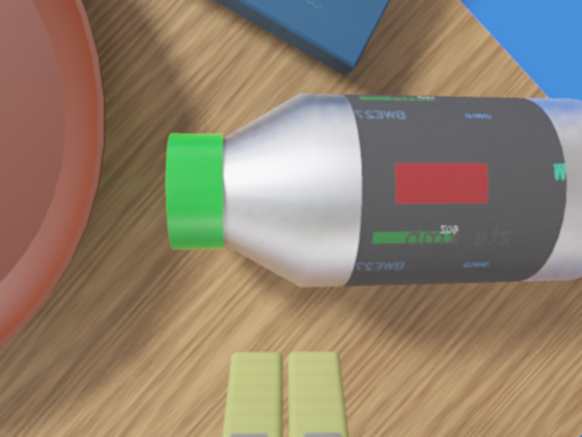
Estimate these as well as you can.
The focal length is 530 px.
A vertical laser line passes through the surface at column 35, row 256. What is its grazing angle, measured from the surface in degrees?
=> About 56°
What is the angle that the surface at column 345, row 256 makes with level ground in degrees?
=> About 33°
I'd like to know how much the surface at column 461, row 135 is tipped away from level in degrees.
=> About 33°
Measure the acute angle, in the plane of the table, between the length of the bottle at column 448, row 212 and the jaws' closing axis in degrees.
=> About 0°
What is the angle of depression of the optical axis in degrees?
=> About 80°
